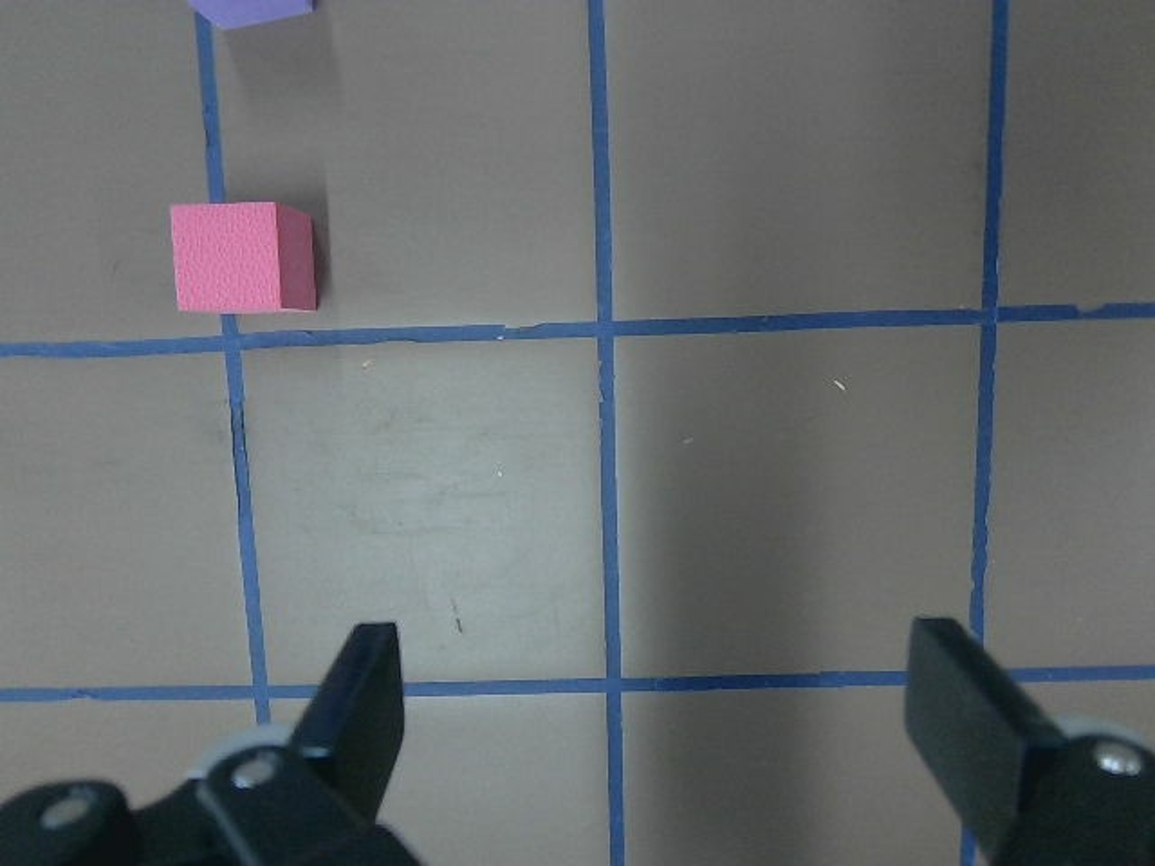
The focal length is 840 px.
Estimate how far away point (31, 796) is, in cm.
9.2
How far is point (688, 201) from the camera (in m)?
0.520
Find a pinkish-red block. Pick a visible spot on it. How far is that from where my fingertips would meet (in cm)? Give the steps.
Where the fingertips would meet: pixel (653, 634), depth ≈ 15.9 cm
Pinkish-red block: pixel (242, 257), depth ≈ 47.1 cm
Forward = object depth - fingertip depth = 47.1 - 15.9 = 31.2 cm
Right of the fingertips ≈ -20.7 cm
Down from the fingertips ≈ -13.5 cm
Distance = √(forward² + right² + down²) = √(31.2² + (-20.7)² + (-13.5)²) = 39.8 cm
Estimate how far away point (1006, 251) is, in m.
0.520
